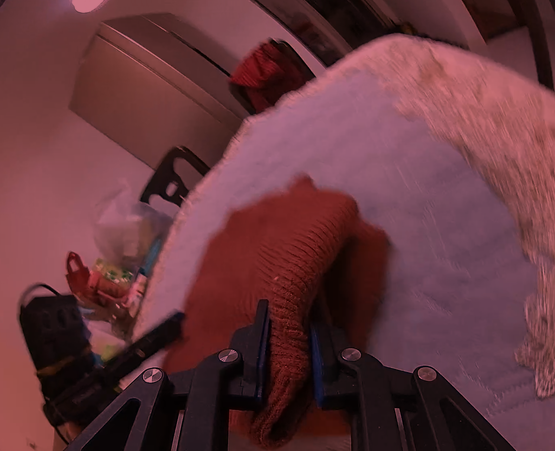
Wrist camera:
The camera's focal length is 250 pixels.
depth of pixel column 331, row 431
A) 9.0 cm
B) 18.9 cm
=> A
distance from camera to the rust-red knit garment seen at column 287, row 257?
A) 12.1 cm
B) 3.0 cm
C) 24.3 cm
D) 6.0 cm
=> A
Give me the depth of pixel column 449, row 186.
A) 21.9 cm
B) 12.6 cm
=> B
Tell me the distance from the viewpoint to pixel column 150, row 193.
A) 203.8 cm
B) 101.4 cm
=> B
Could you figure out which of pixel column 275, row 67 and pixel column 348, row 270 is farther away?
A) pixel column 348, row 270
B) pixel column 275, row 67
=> B
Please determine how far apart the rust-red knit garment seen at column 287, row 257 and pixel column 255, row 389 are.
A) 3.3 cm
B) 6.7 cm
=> B
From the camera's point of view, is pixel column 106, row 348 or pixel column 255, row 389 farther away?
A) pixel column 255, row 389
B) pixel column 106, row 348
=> B
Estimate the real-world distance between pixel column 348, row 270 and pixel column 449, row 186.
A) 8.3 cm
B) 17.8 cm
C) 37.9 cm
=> A
